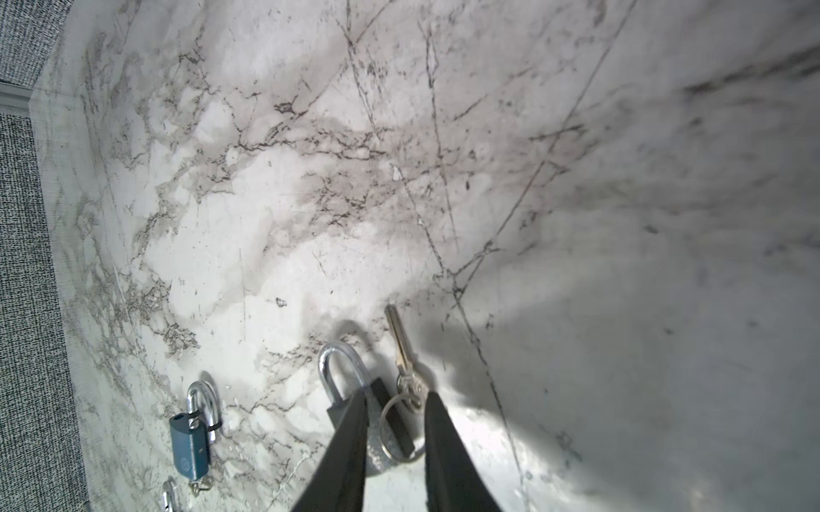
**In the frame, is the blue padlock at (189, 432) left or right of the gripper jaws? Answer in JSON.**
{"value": "left"}

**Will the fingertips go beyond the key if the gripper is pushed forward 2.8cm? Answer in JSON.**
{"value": true}

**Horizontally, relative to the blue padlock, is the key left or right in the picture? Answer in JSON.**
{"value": "right"}

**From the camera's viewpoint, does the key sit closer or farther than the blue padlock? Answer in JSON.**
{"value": "closer"}

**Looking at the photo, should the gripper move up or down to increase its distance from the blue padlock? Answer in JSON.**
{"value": "up"}

